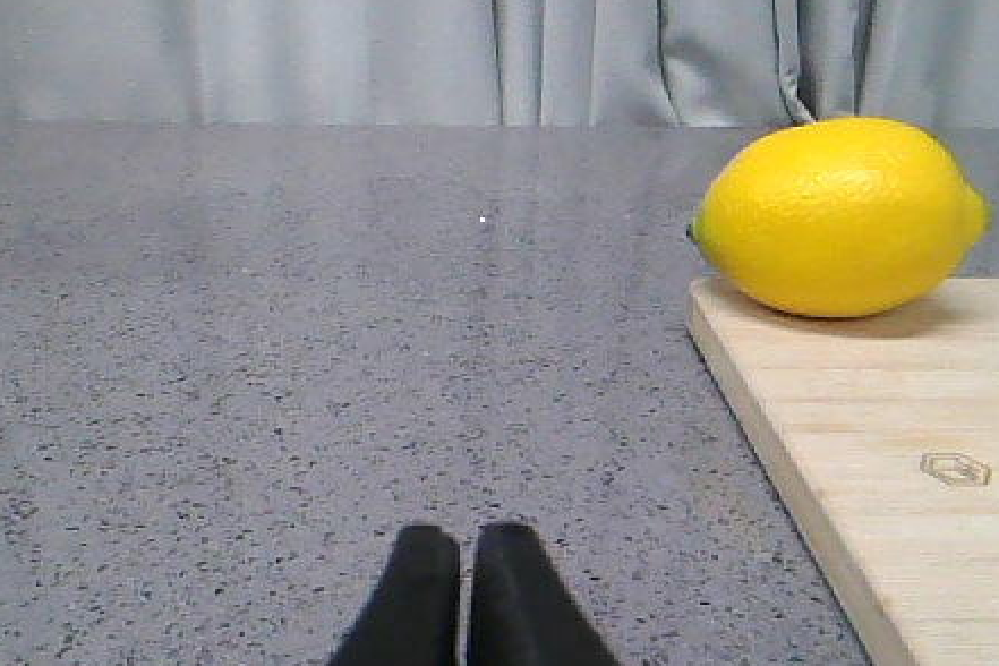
<question>What's the yellow lemon's width (cm)? Just the number.</question>
<answer>7.5</answer>
<question>Tell me how far into the scene the yellow lemon sits, measured from the camera. (Unit: cm) Just the number.</question>
<answer>34.7</answer>
